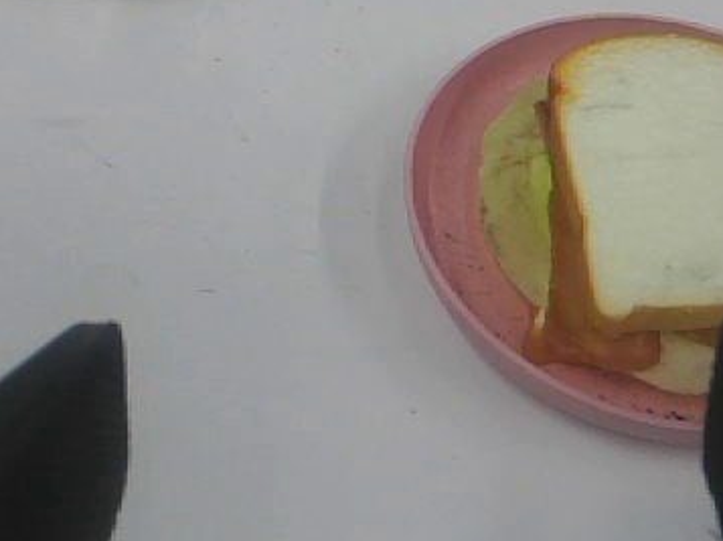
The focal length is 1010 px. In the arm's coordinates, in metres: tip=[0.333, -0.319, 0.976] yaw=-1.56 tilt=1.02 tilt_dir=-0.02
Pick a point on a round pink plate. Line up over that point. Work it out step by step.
Round pink plate: at (450, 199)
Going straight down, the gripper lands: below the picture
Offset right in the picture ~ 0.032 m
Offset up in the picture ~ 0.189 m
Picture right, in the arm's axes = (cos(yaw), sin(yaw)) = (cos(-1.56), sin(-1.56)) = (0.011, -1.000)
Picture up, in the arm's axes = (-sin(yaw), cos(yaw)) = (1.000, 0.011)
Move = offset right * picture right + offset up * picture up = 0.032 * (0.011, -1.000) + 0.189 * (1.000, 0.011) = (0.189, -0.030) m
New position = tip + move = (0.333, -0.319) + (0.189, -0.030) = (0.522, -0.349) m
Distance to move = sqrt(0.189**2 + (-0.030)**2) = 0.191 m
Lined up already (within 0.02 m)? 0.191 >= 0.02, so no
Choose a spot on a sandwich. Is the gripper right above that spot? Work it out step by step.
Sandwich: at (693, 209)
Going straight down, the gripper lands: below the picture
Offset right in the picture ~ 0.118 m
Offset up in the picture ~ 0.157 m
Picture right, in the arm's axes = (cos(yaw), sin(yaw)) = (cos(-1.56), sin(-1.56)) = (0.011, -1.000)
Picture up, in the arm's axes = (-sin(yaw), cos(yaw)) = (1.000, 0.011)
Move = offset right * picture right + offset up * picture up = 0.118 * (0.011, -1.000) + 0.157 * (1.000, 0.011) = (0.158, -0.116) m
New position = tip + move = (0.333, -0.319) + (0.158, -0.116) = (0.491, -0.435) m
Distance to move = sqrt(0.158**2 + (-0.116)**2) = 0.196 m
Lined up (within 0.02 m)? 0.196 >= 0.02, so no
